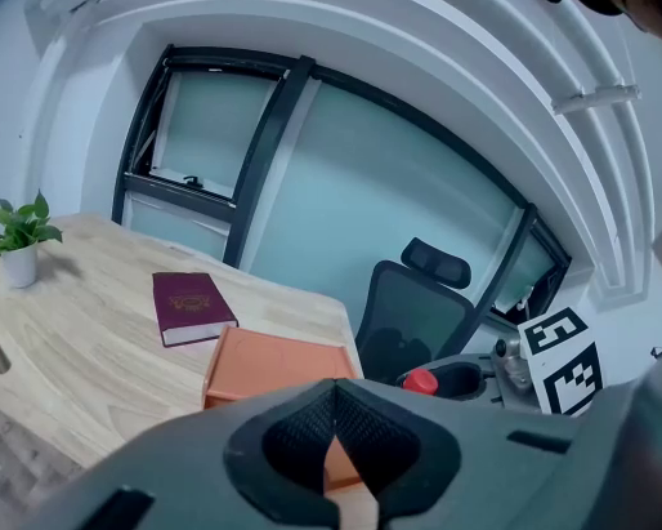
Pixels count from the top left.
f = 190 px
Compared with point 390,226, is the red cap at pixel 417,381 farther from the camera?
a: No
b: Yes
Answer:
a
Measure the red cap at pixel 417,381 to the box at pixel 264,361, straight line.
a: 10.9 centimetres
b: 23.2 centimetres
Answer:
b
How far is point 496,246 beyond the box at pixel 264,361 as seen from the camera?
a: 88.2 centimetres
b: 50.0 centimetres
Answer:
a
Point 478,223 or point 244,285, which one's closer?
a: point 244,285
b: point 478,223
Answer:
a
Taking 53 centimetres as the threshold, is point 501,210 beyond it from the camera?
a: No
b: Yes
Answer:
b
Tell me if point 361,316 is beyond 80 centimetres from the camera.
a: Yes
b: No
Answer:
a
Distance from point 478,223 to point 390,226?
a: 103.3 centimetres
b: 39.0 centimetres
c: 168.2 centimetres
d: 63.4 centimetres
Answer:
d
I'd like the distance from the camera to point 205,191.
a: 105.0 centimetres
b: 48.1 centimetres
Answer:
a
